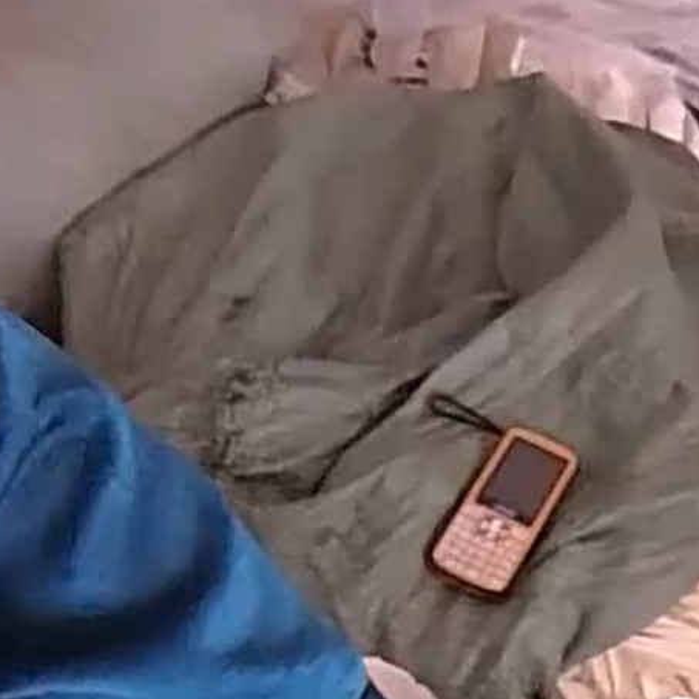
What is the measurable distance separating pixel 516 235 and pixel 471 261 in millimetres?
44

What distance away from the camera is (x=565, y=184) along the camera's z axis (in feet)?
3.370

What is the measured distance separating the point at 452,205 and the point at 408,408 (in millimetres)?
285

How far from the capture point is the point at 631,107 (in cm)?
123.0

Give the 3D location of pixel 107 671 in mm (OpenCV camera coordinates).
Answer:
(-60, 81, 305)

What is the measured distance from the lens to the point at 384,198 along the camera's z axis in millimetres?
1074

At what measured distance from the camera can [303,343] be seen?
0.904m

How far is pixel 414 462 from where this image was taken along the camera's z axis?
79.0cm

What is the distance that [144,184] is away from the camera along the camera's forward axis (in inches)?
41.61

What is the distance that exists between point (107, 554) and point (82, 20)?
906 mm

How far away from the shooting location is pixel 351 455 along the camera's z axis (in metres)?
0.796

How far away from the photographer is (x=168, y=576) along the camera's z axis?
31.7 centimetres

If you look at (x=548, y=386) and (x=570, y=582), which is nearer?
(x=570, y=582)

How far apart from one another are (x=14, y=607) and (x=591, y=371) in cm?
57.3

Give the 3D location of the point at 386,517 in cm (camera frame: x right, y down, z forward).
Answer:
(2.4, 10.6, 76.2)

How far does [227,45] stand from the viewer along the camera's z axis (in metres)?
1.125

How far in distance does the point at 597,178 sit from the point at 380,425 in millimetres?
326

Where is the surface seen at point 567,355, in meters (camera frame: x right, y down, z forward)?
(0.150, 0.004, 0.833)

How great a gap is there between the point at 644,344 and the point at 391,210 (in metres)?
0.315
